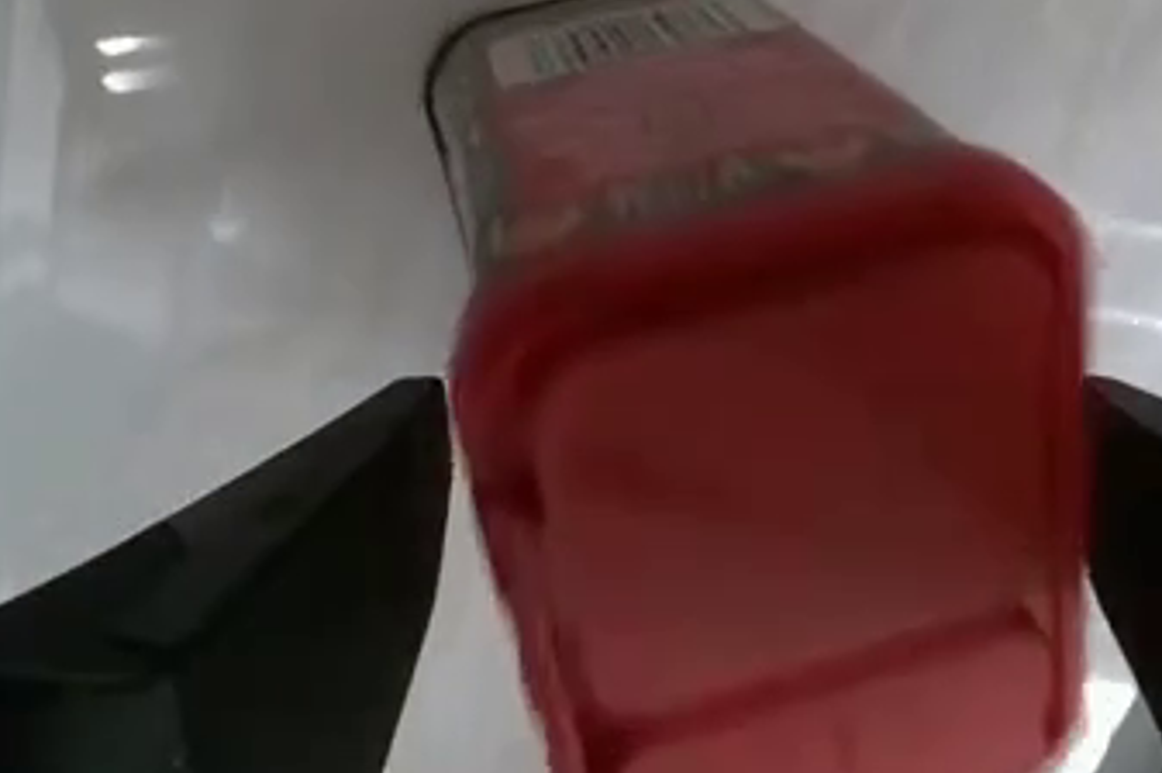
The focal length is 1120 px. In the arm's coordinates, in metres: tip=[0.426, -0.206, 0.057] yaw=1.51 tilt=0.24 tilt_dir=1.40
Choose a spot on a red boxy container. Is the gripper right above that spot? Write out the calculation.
Red boxy container: pixel (729, 346)
Going straight down, the gripper lands at: (769, 423)
Offset right in the image ≈ -0.011 m
Offset up in the image ≈ 0.020 m
Image right, in the arm's axes = (cos(yaw), sin(yaw)) = (cos(1.51), sin(1.51)) = (0.061, 0.998)
Image up, in the arm's axes = (-sin(yaw), cos(yaw)) = (-0.998, 0.061)
Move = offset right × image right + offset up × image up = -0.011 × (0.061, 0.998) + 0.020 × (-0.998, 0.061) = (-0.021, -0.010) m
Goal = tip + move = (0.426, -0.206) + (-0.021, -0.010) = (0.405, -0.216) m
Distance to move = √((-0.021)² + (-0.010)²) = 0.023 m
Lined up (within 0.02 m)? 0.023 ≥ 0.02, so no
